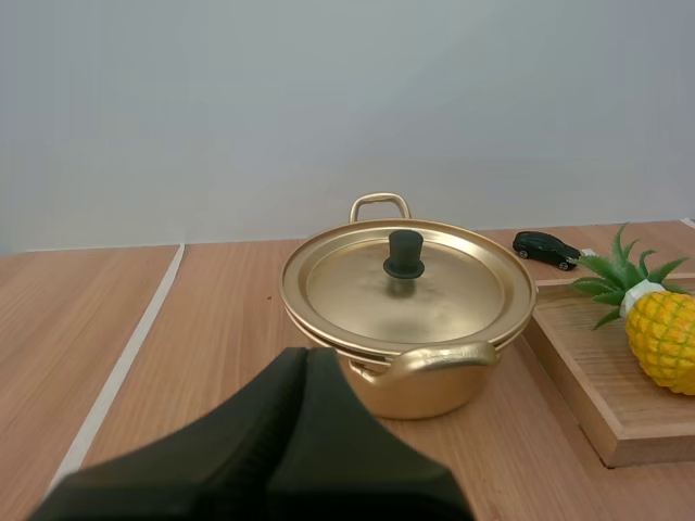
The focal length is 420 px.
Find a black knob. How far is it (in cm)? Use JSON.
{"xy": [404, 254], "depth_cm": 27.6}
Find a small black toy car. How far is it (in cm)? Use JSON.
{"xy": [546, 248], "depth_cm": 43.5}
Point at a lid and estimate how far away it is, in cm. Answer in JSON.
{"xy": [463, 293], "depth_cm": 27.3}
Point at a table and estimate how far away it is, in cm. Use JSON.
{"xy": [66, 325], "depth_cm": 36.5}
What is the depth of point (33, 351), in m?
0.336
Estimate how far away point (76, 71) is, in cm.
39.0
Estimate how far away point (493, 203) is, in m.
0.498
